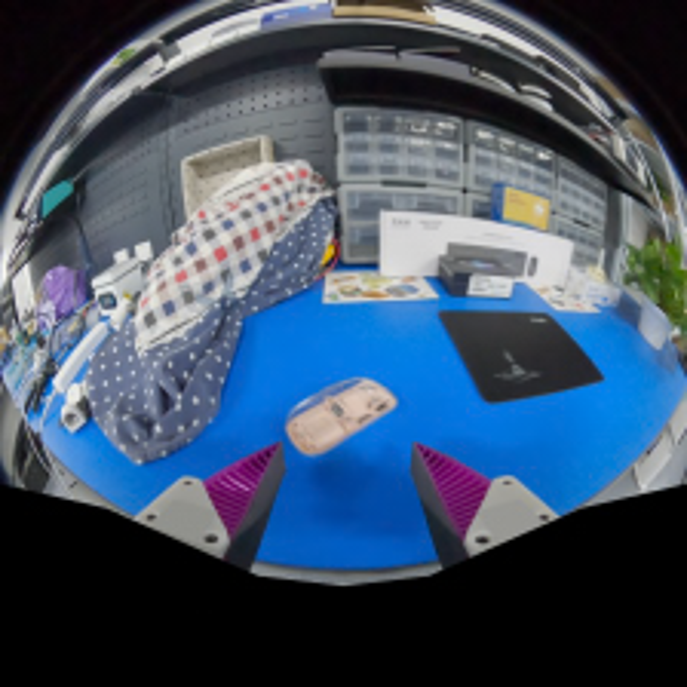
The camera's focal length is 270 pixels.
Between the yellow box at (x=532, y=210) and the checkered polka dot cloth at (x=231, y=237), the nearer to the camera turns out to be the checkered polka dot cloth.
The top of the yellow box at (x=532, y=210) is 22.4 cm above the work surface.
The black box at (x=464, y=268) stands 6.9 cm high.
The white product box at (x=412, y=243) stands 13.3 cm high.
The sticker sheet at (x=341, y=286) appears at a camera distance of 52.9 cm.
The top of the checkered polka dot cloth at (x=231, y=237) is 24.6 cm above the work surface.
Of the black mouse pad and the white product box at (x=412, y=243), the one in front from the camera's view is the black mouse pad.
